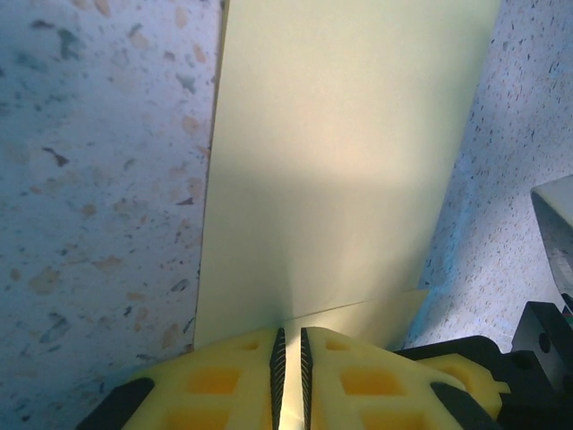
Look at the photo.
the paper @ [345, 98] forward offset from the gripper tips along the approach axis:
2 cm.
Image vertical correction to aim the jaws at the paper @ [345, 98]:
Up.
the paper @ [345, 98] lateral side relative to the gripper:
Right.
